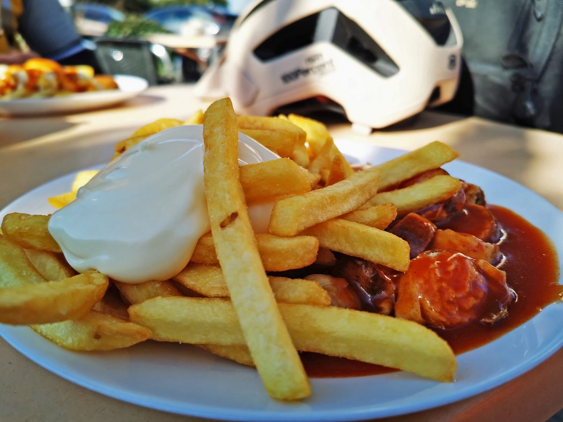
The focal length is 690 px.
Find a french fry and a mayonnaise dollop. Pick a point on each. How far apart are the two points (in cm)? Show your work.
French fry: pixel (306, 333), depth ~ 20.1 cm
Mayonnaise dollop: pixel (146, 209), depth ~ 21.4 cm
Difference across the image ~ 6.1 cm
Depth difference = 21.4 - 20.1 = 1.3 cm
Distance = sqrt(difference across the image**2 + depth difference**2) = sqrt(6.1**2 + 1.3**2) = 6.2 cm
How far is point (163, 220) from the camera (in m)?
0.213
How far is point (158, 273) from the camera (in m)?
0.214
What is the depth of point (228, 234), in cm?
20.3
